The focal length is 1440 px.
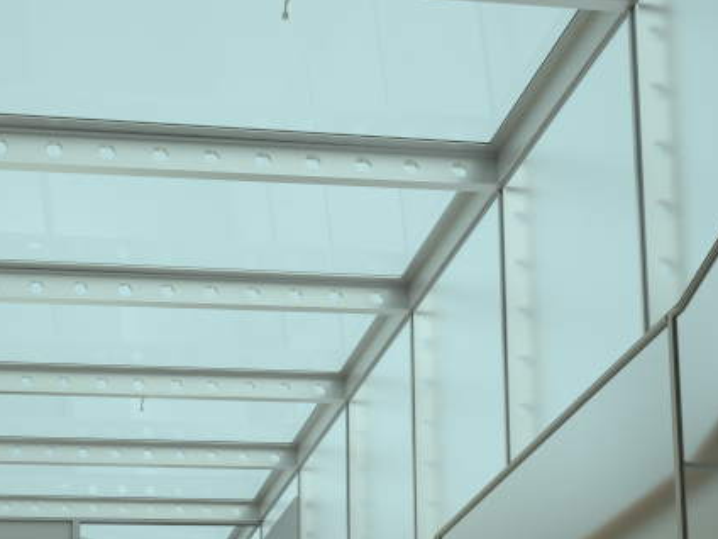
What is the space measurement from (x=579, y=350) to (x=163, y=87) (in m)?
2.66

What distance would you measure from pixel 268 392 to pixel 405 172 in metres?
3.41

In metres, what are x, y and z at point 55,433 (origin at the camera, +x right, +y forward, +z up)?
(-2.71, 12.99, -1.38)

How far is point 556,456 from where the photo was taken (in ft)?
12.4

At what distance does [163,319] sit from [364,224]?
1887mm

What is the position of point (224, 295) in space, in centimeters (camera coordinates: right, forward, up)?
(-93, 1043, -18)

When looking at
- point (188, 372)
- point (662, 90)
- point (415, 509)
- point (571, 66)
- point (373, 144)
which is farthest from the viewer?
point (188, 372)

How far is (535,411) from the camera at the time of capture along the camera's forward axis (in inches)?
323

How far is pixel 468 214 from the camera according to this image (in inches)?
385

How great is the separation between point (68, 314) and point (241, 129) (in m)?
2.63

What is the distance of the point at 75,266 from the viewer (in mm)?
10149

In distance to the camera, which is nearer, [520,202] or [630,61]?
[630,61]

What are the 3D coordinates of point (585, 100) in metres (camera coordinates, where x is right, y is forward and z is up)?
(1.15, 8.23, 0.80)

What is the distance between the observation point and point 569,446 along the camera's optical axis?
371 cm

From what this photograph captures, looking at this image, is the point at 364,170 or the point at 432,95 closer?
the point at 432,95

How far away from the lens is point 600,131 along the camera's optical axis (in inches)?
314

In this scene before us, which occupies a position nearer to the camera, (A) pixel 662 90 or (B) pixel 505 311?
(A) pixel 662 90

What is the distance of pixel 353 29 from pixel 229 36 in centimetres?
63

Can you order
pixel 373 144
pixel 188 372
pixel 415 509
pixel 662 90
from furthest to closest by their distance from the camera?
pixel 188 372 → pixel 415 509 → pixel 373 144 → pixel 662 90

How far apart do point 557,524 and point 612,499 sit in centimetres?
31

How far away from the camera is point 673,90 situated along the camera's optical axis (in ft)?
23.7

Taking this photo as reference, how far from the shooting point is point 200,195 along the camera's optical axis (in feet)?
31.2

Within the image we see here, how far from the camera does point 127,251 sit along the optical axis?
33.0 feet
